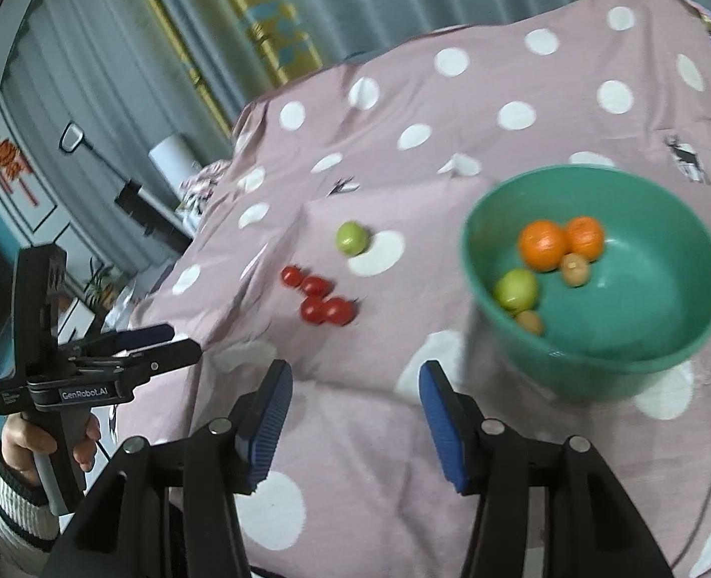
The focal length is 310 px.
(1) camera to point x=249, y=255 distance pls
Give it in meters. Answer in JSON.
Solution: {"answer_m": 0.478}
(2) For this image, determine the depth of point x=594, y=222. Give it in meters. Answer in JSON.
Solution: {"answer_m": 0.208}
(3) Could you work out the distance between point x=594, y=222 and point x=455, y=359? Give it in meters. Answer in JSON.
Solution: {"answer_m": 0.182}
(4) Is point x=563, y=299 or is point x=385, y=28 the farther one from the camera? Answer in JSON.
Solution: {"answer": "point x=385, y=28"}
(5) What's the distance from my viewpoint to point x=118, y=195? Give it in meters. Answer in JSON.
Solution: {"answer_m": 1.077}
